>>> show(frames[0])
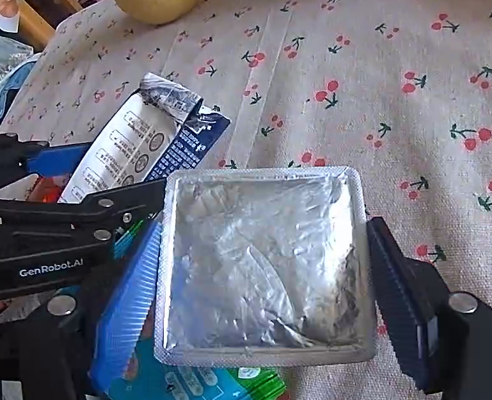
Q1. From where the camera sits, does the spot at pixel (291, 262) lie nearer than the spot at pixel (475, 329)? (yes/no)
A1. No

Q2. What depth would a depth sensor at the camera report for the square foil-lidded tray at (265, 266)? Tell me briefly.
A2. Around 108 millimetres.

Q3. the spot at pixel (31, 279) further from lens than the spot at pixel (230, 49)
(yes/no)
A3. No

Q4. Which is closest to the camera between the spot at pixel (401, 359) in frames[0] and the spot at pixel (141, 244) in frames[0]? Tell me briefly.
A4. The spot at pixel (401, 359) in frames[0] is nearer.

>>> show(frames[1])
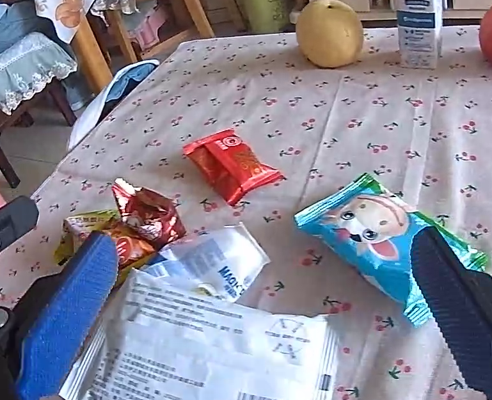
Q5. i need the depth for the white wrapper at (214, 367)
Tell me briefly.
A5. It's roughly 197 millimetres from the lens.

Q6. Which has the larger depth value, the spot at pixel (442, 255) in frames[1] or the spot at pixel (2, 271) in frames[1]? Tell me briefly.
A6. It would be the spot at pixel (2, 271) in frames[1].

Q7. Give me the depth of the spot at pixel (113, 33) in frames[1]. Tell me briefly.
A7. It's 1508 millimetres away.

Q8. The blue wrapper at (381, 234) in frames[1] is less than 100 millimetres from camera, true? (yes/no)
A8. No

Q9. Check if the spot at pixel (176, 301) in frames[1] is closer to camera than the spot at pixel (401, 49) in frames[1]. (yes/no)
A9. Yes

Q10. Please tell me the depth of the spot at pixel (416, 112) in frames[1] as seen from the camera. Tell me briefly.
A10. Depth: 342 millimetres.

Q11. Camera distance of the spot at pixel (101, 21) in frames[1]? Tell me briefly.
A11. I'd say 1479 millimetres.

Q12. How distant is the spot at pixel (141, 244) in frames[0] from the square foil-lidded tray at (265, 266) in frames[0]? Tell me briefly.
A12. Roughly 34 millimetres in a straight line.

